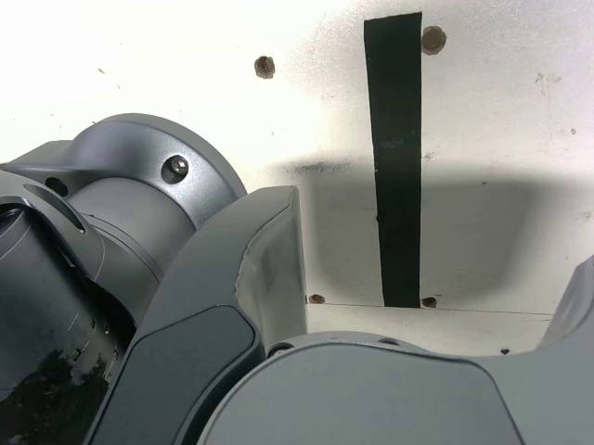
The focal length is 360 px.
Between the point at [170, 247] and the point at [113, 266], the nearer to the camera turns out to be the point at [113, 266].
The straight black tape strip @ [396, 158] sits 15.8 cm from the camera.
The extra depth of the point at [380, 271] over the point at [180, 16] is 5.5 cm.
